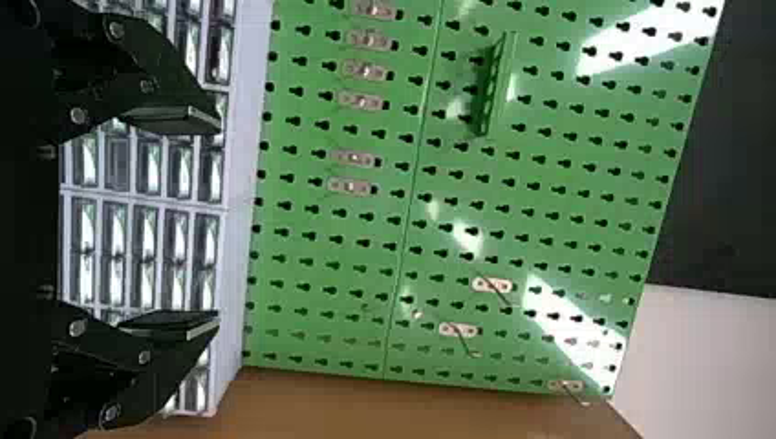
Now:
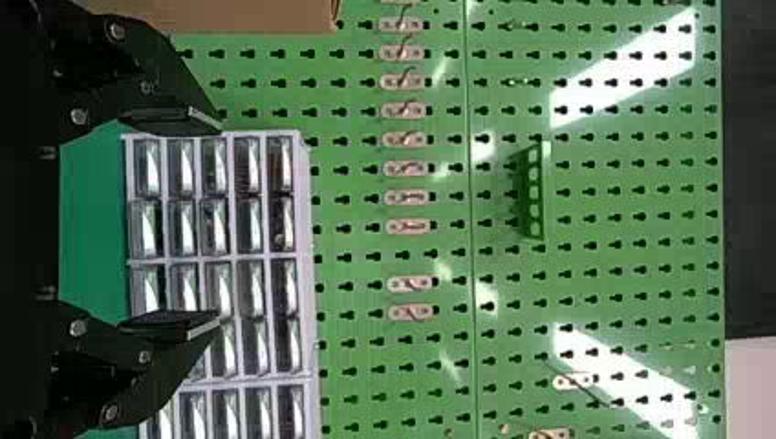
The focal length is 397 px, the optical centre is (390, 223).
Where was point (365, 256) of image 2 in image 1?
[313, 123]
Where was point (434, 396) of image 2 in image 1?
[358, 271]
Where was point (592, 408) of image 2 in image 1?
[504, 314]
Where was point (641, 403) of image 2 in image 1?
[551, 318]
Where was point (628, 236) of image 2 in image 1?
[579, 158]
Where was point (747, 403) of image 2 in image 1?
[654, 344]
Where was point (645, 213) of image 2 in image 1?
[602, 138]
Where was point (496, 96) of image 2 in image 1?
out of view
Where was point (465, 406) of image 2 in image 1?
[385, 287]
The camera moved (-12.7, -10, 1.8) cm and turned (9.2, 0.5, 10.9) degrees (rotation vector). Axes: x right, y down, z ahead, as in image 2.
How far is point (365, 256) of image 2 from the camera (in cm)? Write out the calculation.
In image 1: (313, 123)
Lens distortion: small
Corrected for the turn = (313, 123) rotated by (-9.2, -0.5, -10.9) degrees = (300, 204)
Shift in x = 300 - 365 = -65 px
Pixels from centre = 300 - 390 = -90 px
Depth = (focal length · move right - pixels from centre · move ahead) / shift = (397 · (-12.7) - (-90) · 1.8) / (-65) = (-5041.9 - (-162)) / (-65) = -4879.9 / (-65) = 75.1 cm
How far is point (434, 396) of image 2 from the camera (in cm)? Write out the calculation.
In image 1: (358, 271)
Lens distortion: small
Corrected for the turn = (358, 271) rotated by (-9.2, -0.5, -10.9) degrees = (370, 343)
Shift in x = 370 - 434 = -64 px
Pixels from centre = 370 - 390 = -20 px
Depth = (focal length · move right - pixels from centre · move ahead) / shift = (397 · (-12.7) - (-20) · 1.8) / (-64) = (-5041.9 - (-36)) / (-64) = -5005.9 / (-64) = 78.2 cm
